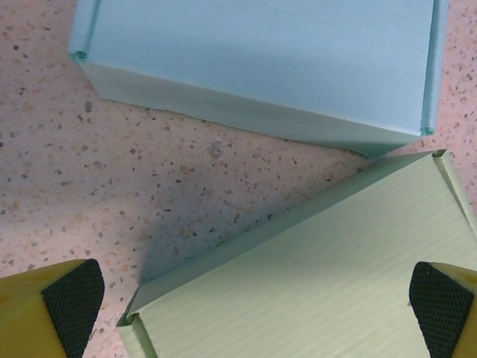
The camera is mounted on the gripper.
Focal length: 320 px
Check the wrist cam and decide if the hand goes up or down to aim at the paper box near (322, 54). up
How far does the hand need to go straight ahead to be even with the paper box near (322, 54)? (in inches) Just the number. 2.8
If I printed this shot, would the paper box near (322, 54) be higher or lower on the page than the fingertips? Higher
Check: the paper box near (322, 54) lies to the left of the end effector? No
